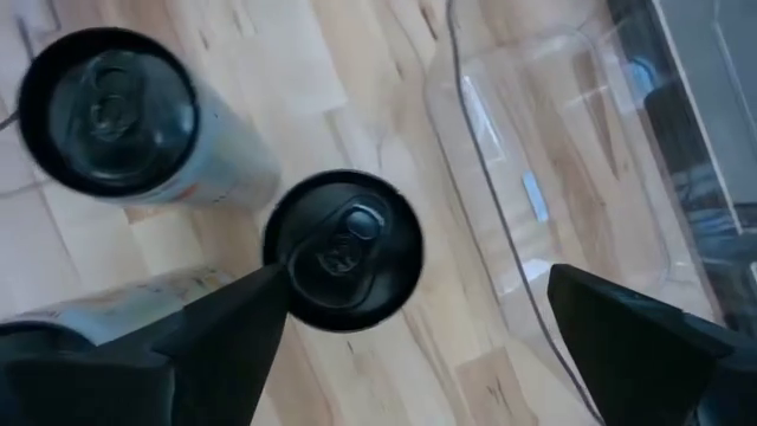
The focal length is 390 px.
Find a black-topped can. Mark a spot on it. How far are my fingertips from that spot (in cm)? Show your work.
Where the fingertips would meet: at (421, 280), depth ~ 10.9 cm
Black-topped can: at (135, 135), depth ~ 12.1 cm
Forward = object depth - fingertip depth = 12.1 - 10.9 = 1.2 cm
Right of the fingertips ~ -9.0 cm
Down from the fingertips ~ -4.4 cm
Total distance = sqrt(forward**2 + right**2 + down**2) = sqrt(1.2**2 + (-9.0)**2 + (-4.4)**2) = 10.1 cm
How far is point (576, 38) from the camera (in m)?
0.308
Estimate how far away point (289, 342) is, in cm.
27.7
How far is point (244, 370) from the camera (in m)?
0.079
